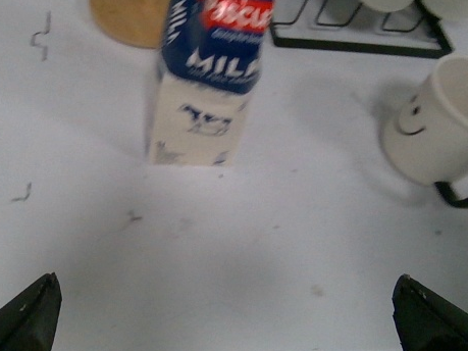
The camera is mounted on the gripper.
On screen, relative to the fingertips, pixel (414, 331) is lower.
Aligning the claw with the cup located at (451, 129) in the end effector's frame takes 21cm to the right and 5cm down.
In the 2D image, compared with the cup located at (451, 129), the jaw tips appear lower.
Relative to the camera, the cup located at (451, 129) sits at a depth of 32cm.
